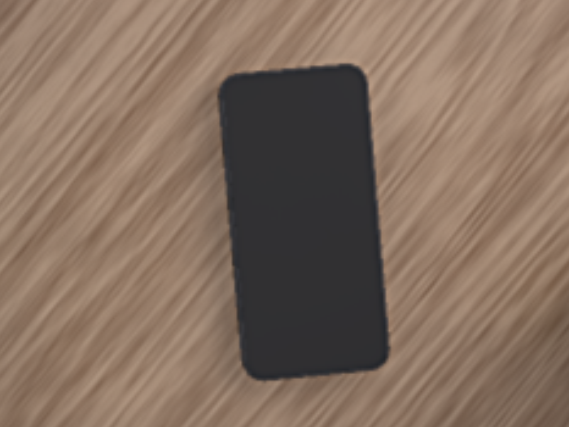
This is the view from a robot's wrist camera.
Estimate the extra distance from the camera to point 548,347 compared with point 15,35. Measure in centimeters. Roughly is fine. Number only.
7
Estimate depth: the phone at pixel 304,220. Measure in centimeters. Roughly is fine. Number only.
34
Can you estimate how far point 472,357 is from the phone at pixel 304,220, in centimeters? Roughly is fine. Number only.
11
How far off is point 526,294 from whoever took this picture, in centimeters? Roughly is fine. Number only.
38
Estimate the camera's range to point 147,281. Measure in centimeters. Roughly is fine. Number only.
34
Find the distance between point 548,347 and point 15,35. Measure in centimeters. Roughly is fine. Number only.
31
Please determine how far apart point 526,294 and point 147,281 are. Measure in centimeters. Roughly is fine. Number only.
19
